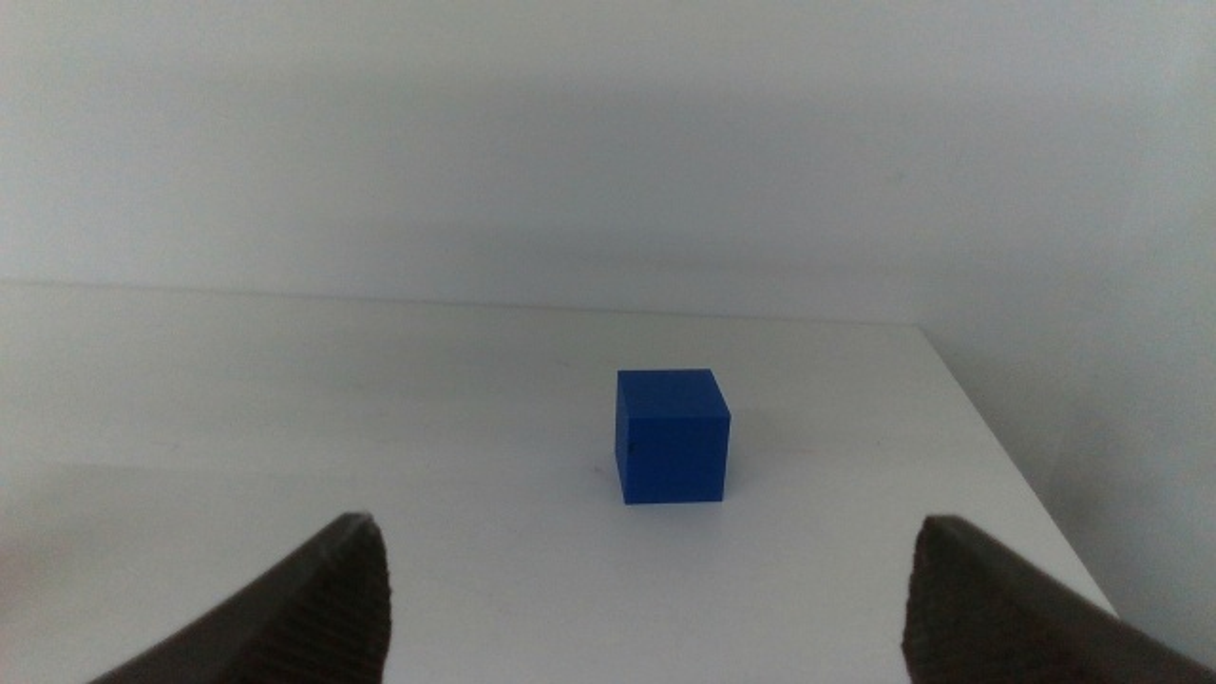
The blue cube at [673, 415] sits 41.0 cm from the camera.
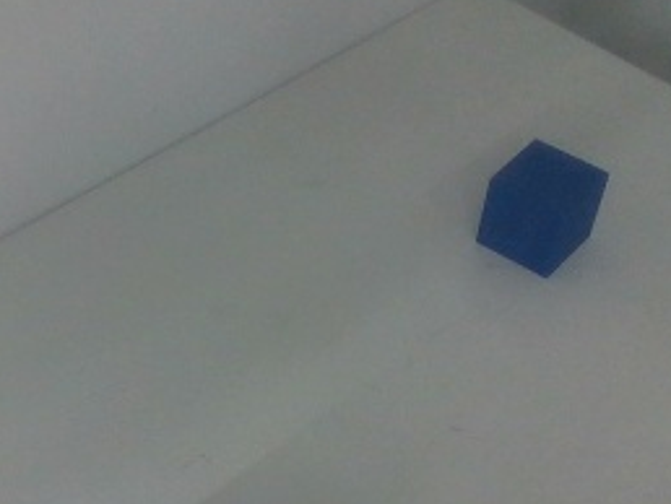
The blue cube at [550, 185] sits 69.0 cm from the camera.
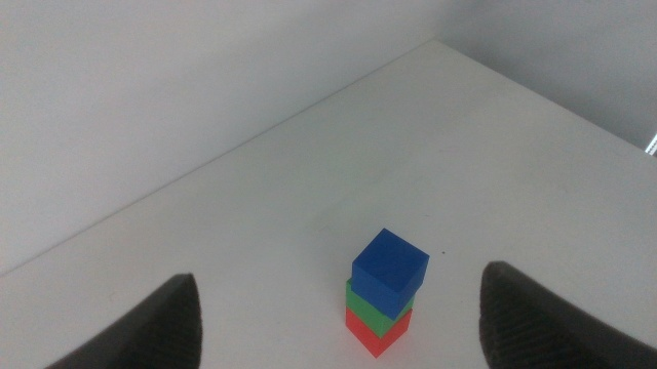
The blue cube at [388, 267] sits 39.6 cm from the camera.
